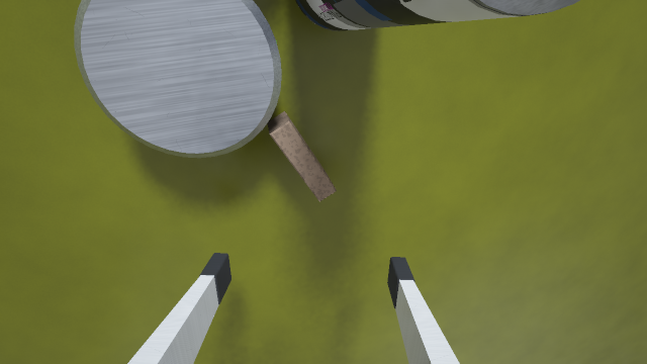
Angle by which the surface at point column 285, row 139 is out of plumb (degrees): 90
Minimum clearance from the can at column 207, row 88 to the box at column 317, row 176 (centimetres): 0.5
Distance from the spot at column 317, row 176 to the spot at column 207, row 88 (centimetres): 7.7
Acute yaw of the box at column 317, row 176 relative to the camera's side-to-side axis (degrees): 59
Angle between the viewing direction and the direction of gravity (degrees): 30
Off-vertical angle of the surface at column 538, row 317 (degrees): 90
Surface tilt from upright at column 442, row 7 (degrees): 0
